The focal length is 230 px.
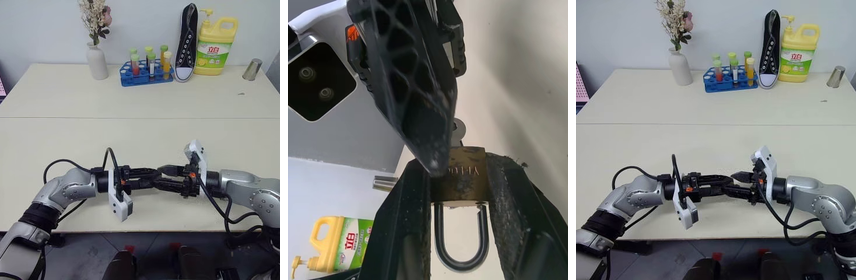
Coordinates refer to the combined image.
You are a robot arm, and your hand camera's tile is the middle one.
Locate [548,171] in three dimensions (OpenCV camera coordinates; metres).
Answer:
(0.084, 0.022, 0.155)

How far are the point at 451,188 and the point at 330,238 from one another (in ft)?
1.621

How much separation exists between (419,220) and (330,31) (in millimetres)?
126

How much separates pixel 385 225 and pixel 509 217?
3.6cm

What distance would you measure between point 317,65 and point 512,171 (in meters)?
0.129

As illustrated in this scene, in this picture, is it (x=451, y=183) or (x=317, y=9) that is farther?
(x=317, y=9)

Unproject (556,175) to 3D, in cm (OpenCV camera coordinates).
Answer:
(8.5, 2.3, 14.8)

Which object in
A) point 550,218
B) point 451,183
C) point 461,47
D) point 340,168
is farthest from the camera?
point 340,168

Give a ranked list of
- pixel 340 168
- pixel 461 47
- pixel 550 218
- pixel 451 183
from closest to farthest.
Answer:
pixel 550 218 → pixel 451 183 → pixel 461 47 → pixel 340 168

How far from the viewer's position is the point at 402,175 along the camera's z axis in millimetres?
77

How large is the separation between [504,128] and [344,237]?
0.430 m

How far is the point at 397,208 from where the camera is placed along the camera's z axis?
6.6 cm

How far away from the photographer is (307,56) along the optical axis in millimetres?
135

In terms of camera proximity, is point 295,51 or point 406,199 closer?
point 406,199

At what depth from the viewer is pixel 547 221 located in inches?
2.36

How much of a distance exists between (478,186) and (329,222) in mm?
520

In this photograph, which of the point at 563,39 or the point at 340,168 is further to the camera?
the point at 340,168

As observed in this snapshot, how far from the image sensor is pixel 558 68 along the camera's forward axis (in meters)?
0.166

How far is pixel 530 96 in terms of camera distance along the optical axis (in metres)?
0.192

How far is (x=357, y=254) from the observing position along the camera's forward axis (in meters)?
0.480

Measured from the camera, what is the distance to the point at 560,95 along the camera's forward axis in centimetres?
15.8

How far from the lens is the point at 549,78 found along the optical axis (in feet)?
0.569

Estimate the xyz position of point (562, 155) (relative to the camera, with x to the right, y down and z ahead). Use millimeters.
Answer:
(88, 10, 147)
